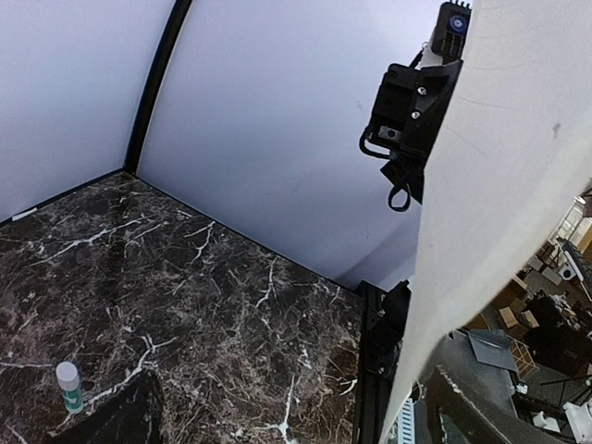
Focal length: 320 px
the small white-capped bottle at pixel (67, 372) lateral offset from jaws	0.225 metres left
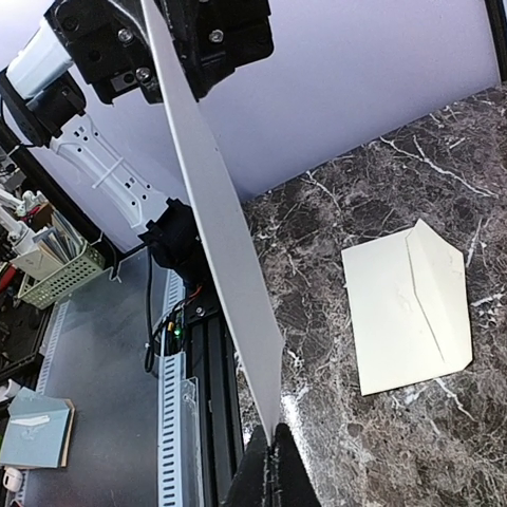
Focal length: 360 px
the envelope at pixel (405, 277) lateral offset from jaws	0.166 metres right
